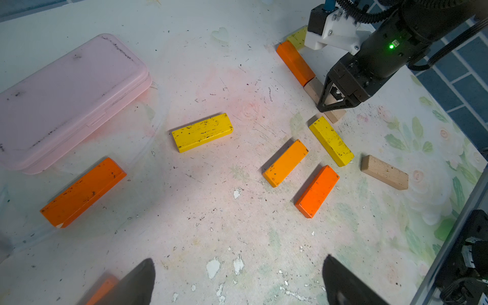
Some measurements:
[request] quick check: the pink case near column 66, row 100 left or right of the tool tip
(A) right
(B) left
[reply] B
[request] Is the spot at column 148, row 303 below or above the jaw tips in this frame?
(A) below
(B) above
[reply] A
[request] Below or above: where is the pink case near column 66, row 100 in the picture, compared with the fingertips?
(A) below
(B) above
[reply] B
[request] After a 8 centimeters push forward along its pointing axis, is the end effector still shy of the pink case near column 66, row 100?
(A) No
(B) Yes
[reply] B
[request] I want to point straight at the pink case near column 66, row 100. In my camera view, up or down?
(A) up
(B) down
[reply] A
